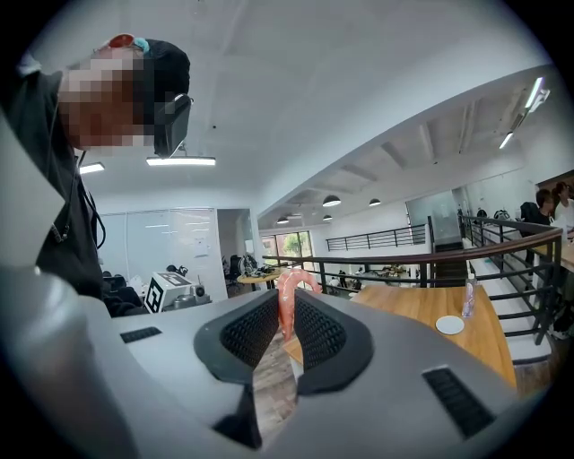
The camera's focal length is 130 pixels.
More than 3 m between the camera and point (x=348, y=215)?
Yep
Point (x=313, y=178) or point (x=332, y=240), farther from camera?
point (x=332, y=240)
What's the distance to point (x=383, y=168) from the camera position in m?
3.62
